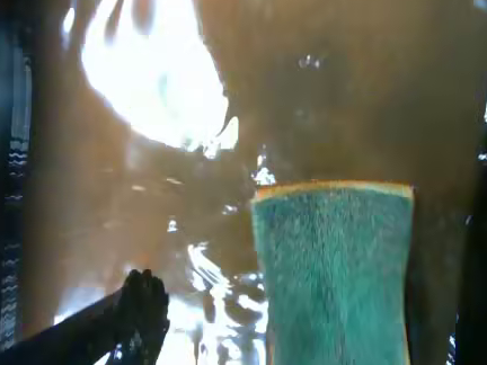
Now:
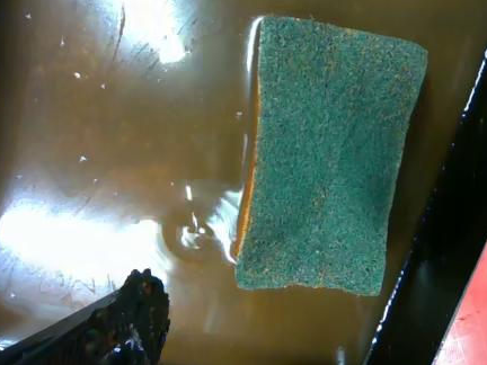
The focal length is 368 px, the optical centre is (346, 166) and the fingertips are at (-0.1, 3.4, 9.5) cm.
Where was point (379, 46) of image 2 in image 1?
[361, 204]
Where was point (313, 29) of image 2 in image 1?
[301, 202]
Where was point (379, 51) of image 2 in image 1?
[361, 209]
